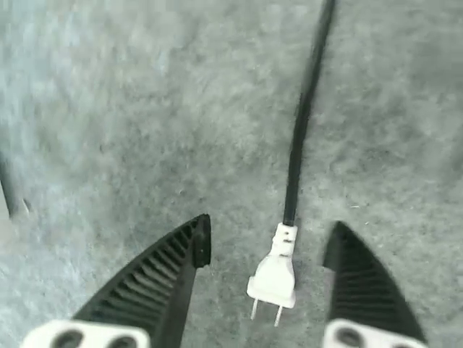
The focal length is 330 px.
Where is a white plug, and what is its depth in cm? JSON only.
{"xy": [270, 286], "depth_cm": 15.8}
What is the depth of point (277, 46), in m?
0.147
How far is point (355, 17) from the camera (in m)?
0.138
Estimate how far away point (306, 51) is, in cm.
14.5
